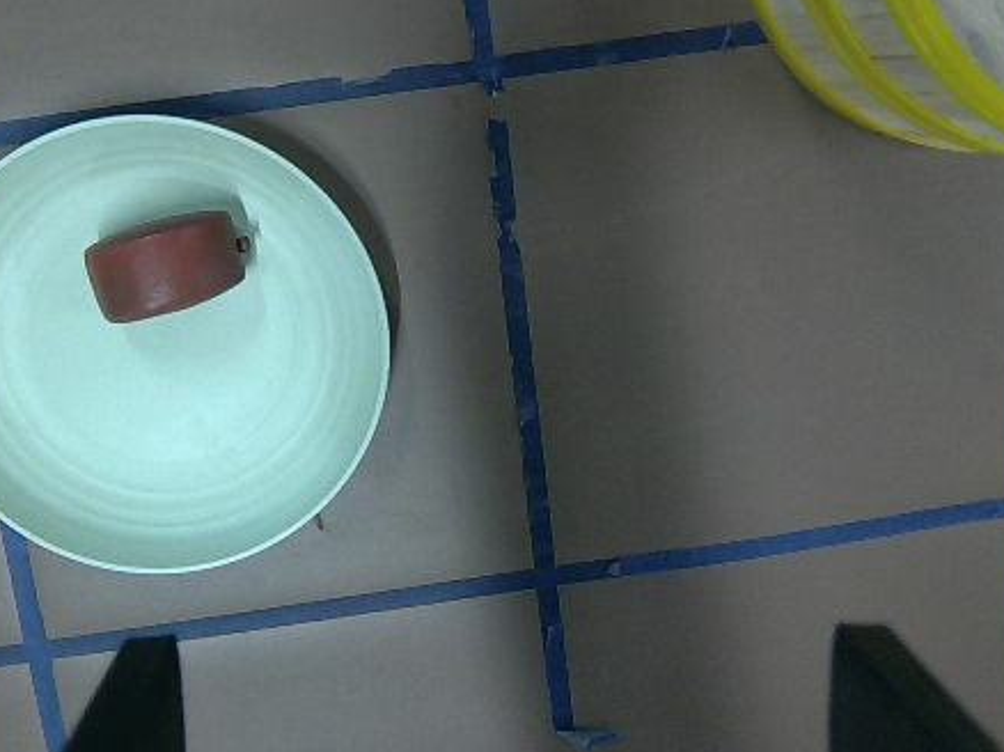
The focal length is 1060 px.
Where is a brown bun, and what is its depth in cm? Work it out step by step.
Position in the image: (163, 269)
Opposite edges: (95, 290), (245, 240)
Apparent size = √((245 - 95)² + (290 - 240)²) = 158 px
Real size ≈ 6.6 cm
Depth = focal length × real size / apparent size = 1060 × 6.6 / 158 = 44.3 cm
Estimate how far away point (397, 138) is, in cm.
46.5
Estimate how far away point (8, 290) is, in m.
0.462
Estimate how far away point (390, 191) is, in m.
0.469
